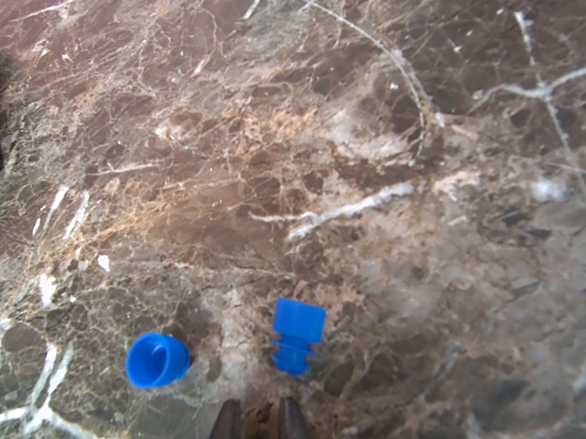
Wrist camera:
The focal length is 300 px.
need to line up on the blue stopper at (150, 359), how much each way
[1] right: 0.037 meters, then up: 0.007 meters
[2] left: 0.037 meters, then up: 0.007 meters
2
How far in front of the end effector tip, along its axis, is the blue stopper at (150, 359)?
0.012 meters.
